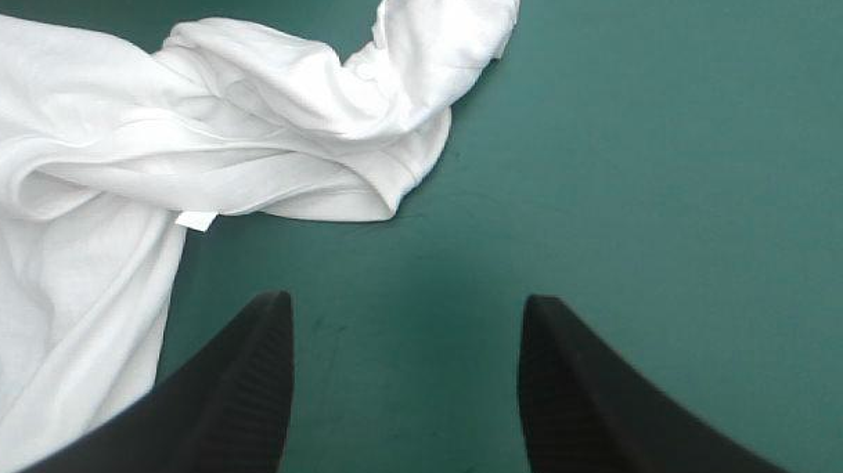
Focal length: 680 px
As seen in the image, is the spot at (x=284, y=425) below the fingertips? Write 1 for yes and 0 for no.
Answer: 1
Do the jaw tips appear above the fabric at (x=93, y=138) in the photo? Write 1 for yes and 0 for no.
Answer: 0
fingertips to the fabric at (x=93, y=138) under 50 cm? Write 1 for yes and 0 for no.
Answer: 1
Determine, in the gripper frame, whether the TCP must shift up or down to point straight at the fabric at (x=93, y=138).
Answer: down
